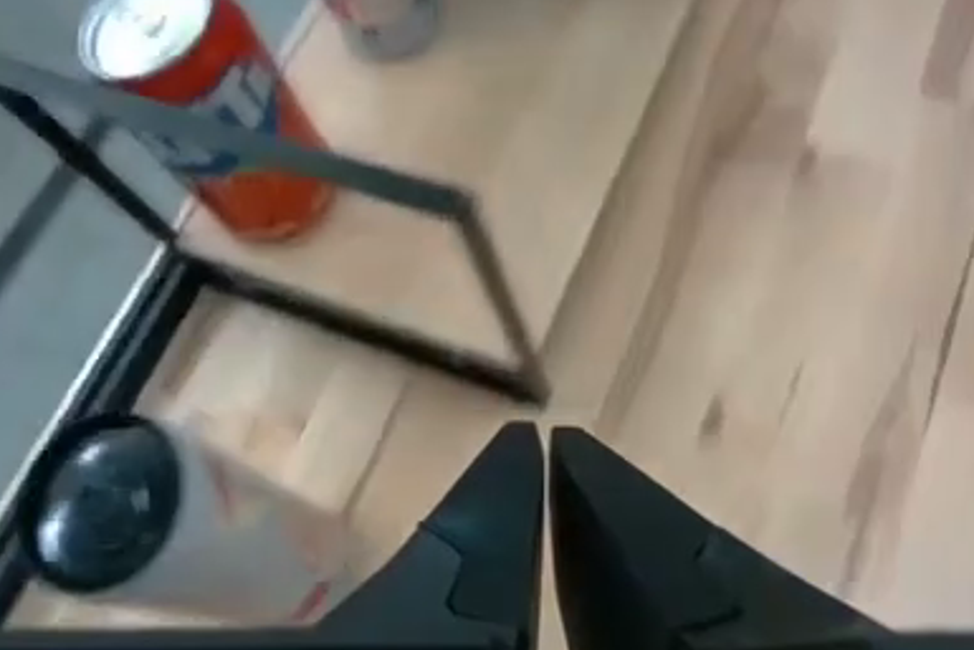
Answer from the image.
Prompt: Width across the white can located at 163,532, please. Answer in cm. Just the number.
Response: 5.0

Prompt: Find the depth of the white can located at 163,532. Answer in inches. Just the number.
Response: 9.1

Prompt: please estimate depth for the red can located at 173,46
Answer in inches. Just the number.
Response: 11.4

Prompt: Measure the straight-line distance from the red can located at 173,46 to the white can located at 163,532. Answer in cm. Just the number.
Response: 16.9

